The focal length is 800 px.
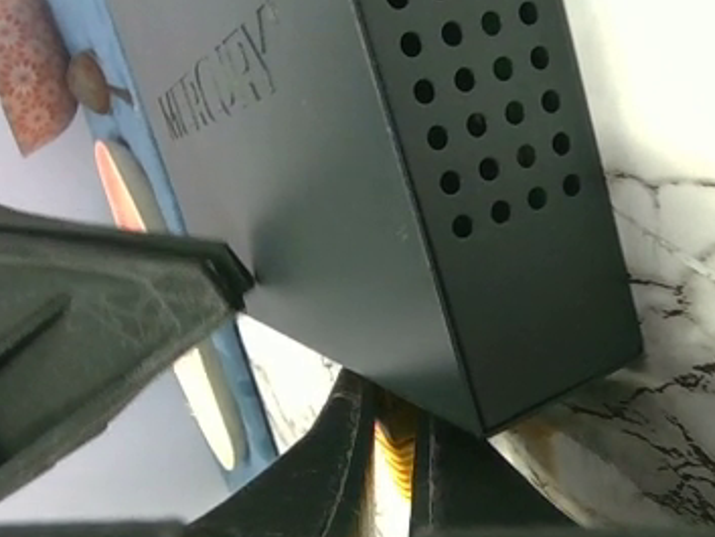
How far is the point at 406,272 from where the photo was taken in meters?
0.092

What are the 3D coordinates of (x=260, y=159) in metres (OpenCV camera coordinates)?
(-0.016, -0.018, 0.132)

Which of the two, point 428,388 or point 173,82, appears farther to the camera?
point 173,82

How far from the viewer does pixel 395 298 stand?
99 millimetres

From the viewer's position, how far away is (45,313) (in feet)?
0.565

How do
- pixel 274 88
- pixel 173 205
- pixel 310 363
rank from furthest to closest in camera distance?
pixel 173 205 > pixel 310 363 > pixel 274 88

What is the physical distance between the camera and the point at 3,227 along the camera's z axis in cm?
18.7

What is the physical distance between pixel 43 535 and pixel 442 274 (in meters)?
0.057

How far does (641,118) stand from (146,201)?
0.356 metres

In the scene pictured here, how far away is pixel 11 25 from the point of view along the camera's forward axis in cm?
47.0

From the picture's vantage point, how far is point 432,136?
0.085 metres

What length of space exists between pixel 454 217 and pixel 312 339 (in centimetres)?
6.5

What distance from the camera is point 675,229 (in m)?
0.084

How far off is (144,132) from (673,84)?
0.322m

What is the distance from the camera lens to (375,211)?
9.4 cm

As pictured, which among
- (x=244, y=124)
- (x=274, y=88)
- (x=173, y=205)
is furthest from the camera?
(x=173, y=205)

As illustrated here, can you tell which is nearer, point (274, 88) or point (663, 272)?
point (663, 272)

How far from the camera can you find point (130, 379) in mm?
172

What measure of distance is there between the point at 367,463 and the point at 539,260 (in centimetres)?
3.2

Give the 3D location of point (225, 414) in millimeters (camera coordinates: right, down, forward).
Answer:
(-67, 75, 418)

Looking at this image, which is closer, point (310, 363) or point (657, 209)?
point (657, 209)

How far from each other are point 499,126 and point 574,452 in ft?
0.197

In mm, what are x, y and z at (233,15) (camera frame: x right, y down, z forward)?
(-18, -37, 118)
